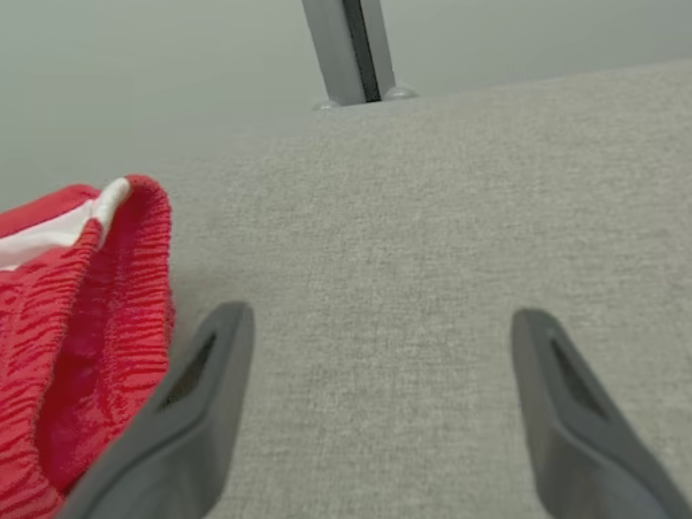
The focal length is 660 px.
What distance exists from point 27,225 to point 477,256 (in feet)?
0.50

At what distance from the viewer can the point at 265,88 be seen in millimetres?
693

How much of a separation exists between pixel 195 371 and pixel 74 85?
70.7 centimetres

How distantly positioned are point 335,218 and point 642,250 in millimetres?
116

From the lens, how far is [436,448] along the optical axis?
163 millimetres

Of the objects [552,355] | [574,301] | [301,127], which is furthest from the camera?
[301,127]

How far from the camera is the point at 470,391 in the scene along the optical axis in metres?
0.17

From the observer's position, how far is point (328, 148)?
0.33 meters

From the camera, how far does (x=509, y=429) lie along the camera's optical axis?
16.2cm

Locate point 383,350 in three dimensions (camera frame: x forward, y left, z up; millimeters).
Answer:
(195, -11, -27)

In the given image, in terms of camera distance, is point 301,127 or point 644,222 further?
point 301,127

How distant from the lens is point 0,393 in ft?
0.54

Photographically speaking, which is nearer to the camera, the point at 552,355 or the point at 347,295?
the point at 552,355

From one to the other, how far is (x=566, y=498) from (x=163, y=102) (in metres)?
0.70

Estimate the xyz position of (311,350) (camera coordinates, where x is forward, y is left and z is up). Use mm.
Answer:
(203, 11, -28)

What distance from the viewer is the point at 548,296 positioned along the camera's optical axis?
19.7cm

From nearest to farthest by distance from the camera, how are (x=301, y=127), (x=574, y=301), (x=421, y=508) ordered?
1. (x=421, y=508)
2. (x=574, y=301)
3. (x=301, y=127)

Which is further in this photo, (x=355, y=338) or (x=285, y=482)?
(x=355, y=338)

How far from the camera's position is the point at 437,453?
162 millimetres

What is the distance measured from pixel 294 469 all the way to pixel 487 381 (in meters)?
0.06

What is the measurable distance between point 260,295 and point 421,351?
0.07 meters

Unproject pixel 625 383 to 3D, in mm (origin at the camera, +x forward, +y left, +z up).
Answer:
(165, -73, -32)

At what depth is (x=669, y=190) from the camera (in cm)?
22.7
